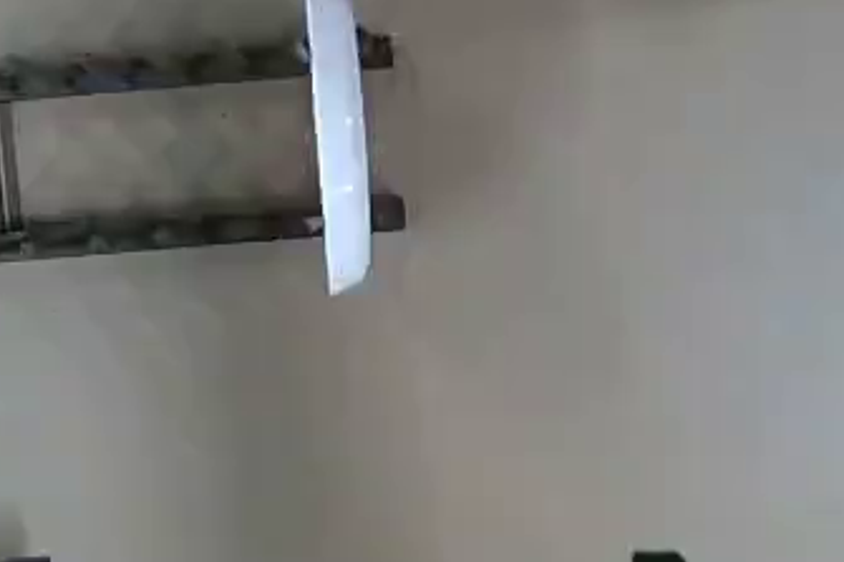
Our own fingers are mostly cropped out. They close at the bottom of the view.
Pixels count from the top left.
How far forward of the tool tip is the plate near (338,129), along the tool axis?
33.4 cm
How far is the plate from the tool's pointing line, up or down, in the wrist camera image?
up 6.0 cm
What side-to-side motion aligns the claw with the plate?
left 2.6 cm
